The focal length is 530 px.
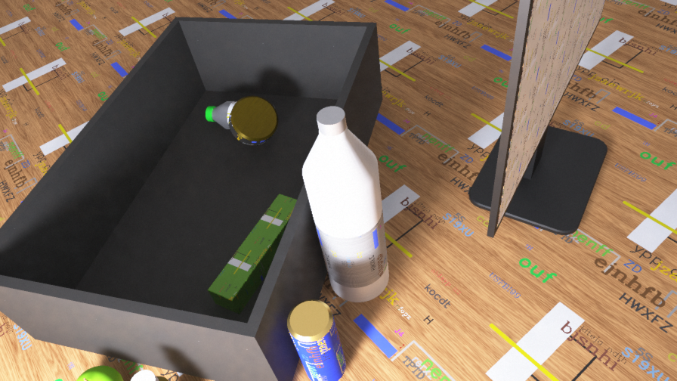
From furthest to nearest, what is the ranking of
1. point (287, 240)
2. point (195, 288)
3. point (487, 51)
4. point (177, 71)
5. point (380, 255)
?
point (487, 51) > point (177, 71) > point (195, 288) > point (380, 255) > point (287, 240)

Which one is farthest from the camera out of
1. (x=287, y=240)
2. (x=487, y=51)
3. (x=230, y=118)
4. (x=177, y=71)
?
(x=487, y=51)

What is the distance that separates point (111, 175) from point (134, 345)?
1.062 feet

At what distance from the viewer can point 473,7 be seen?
1.221 meters

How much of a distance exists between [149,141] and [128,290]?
0.291m

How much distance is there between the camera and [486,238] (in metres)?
0.795

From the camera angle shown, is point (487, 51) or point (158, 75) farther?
point (487, 51)

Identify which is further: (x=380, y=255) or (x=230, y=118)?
(x=230, y=118)

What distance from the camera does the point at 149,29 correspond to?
1.348 m

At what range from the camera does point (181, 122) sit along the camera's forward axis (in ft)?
3.473

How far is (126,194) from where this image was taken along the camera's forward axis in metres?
0.920

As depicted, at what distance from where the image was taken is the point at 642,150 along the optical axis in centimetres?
87.1

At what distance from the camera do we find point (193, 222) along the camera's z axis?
887 millimetres

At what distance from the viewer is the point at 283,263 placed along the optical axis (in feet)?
1.986

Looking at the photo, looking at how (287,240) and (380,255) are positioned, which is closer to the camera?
(287,240)

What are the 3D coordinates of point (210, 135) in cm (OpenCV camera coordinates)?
(-25.2, -10.8, 103.2)

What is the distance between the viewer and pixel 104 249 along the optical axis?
0.871m

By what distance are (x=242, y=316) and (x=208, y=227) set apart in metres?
0.187

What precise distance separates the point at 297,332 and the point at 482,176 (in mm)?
437

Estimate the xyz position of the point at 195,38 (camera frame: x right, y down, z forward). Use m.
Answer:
(-0.282, -0.298, 1.033)

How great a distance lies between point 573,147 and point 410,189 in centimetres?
28.1

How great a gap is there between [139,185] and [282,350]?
476 millimetres

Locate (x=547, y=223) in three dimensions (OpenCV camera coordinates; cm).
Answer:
(31.3, 4.9, 78.7)
